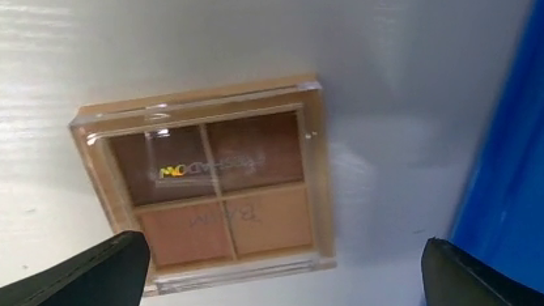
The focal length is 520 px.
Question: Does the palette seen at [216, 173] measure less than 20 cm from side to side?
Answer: Yes

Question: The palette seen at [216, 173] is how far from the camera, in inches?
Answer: 6.0

